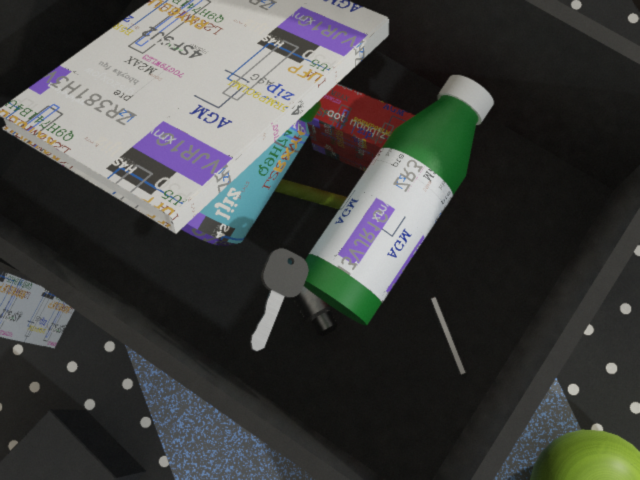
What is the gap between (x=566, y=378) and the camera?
1.829 ft

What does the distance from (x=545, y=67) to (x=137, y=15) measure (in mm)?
231

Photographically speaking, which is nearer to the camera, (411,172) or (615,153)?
(411,172)

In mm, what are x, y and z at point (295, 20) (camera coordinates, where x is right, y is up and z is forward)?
(-14, 122, 475)

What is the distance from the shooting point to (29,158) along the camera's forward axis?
610 mm

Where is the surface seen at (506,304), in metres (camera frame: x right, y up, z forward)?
(0.123, -0.043, 0.566)

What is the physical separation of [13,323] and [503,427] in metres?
0.29

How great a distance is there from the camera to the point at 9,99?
565mm

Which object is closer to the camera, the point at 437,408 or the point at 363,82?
the point at 437,408

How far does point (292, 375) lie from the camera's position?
1.859 feet

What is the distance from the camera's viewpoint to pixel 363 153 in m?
0.55

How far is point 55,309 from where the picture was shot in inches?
21.98

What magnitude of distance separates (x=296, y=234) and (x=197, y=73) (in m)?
0.17

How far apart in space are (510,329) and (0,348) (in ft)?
1.13

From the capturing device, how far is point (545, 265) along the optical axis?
1.869 feet

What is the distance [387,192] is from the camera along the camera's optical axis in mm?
464

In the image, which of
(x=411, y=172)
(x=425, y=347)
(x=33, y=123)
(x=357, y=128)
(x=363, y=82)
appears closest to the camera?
(x=33, y=123)
